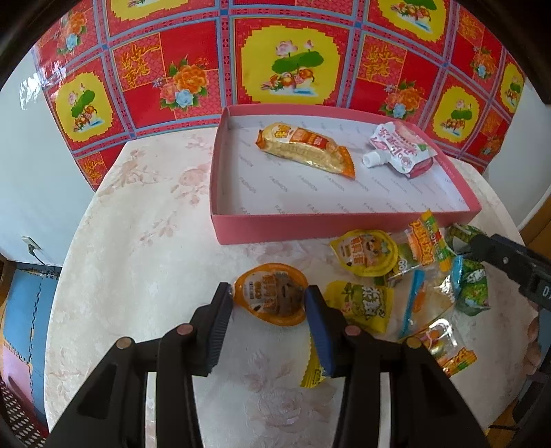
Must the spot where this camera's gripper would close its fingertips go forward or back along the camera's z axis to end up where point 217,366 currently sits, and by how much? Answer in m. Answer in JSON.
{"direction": "back", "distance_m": 0.030}

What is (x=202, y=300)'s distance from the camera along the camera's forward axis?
123 mm

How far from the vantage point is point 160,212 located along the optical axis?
0.161 metres

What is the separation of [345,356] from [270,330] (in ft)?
0.196

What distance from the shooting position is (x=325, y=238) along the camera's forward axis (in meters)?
0.151

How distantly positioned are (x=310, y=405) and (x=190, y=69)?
317mm

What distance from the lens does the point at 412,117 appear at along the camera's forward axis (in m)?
0.225

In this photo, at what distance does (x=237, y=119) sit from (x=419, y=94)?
0.263 m

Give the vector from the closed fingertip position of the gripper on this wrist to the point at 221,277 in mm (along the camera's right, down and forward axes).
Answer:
(-29, -7, 1)

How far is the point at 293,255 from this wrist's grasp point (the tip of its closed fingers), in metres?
0.031

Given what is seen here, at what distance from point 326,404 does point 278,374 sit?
3.6 centimetres

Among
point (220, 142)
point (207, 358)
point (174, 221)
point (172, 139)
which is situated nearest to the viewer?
point (207, 358)

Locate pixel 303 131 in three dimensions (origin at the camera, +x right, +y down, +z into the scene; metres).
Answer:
(0.036, -0.103, 0.191)

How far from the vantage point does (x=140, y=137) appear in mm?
238

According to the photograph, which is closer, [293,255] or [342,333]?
[342,333]

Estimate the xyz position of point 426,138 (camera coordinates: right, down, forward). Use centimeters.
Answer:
(22.8, -13.8, 21.3)

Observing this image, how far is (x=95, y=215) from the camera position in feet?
0.509

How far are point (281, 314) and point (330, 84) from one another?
0.255m

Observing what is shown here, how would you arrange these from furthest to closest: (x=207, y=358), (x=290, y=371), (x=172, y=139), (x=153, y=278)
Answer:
(x=172, y=139)
(x=153, y=278)
(x=290, y=371)
(x=207, y=358)

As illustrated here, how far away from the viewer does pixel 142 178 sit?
0.607 ft

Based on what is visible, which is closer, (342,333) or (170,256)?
(342,333)

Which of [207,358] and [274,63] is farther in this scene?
[274,63]

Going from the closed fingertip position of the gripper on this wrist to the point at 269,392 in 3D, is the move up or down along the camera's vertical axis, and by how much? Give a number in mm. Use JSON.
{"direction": "down", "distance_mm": 52}

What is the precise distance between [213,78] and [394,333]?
0.297 metres

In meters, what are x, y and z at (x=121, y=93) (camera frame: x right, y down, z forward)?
(-0.185, -0.180, 0.174)

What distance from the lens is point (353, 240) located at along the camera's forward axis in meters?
0.134

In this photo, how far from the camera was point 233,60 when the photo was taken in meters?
0.173
